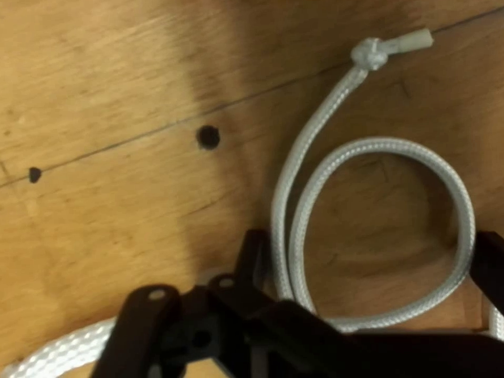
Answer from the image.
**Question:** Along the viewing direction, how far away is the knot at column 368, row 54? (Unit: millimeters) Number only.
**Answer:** 136

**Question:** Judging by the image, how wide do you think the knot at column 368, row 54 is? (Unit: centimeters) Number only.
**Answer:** 1.0

